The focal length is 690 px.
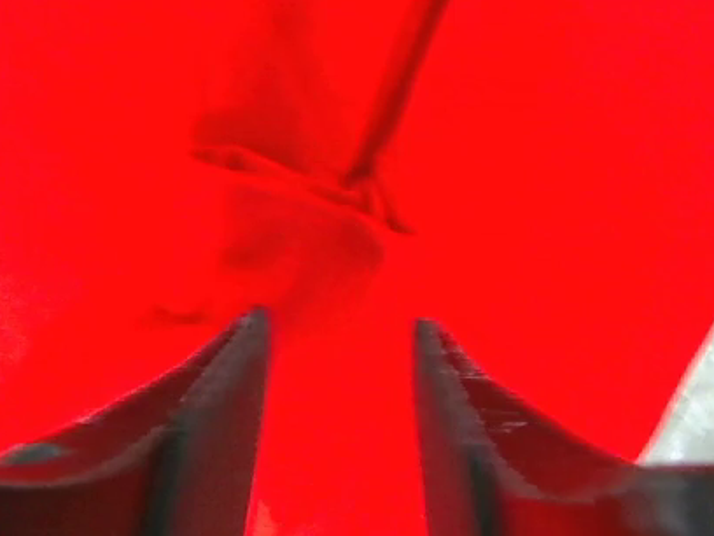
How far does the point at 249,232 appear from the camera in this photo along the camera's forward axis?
17.7cm

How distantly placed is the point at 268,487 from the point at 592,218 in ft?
0.40

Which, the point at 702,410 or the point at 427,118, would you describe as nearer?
the point at 427,118

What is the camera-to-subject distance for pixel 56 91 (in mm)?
165

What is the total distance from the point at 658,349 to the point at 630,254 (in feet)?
0.11

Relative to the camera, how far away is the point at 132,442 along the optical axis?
8.1 cm

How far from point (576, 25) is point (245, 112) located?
9.0cm

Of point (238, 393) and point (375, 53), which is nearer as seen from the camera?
point (238, 393)

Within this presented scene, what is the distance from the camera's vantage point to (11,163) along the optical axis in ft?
0.56

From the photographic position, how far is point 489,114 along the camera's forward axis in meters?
0.18

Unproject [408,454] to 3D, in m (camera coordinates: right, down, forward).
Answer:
(0.015, 0.055, 0.203)

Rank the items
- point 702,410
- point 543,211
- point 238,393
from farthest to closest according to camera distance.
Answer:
point 702,410 > point 543,211 > point 238,393

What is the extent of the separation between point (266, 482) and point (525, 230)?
10.4 cm

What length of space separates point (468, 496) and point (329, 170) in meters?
0.12

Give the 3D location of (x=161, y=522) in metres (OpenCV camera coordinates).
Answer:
(-0.021, 0.027, 0.074)

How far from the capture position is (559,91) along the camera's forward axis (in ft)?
0.60

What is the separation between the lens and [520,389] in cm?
20.6

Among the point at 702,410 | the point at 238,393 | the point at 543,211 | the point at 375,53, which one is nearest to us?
the point at 238,393

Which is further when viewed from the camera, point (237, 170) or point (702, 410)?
point (702, 410)

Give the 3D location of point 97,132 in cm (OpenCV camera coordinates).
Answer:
(-6.4, -3.3, 16.8)

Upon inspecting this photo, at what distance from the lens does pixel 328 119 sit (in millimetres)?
175

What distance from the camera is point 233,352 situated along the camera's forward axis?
119 mm

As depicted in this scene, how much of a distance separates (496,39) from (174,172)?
89 mm
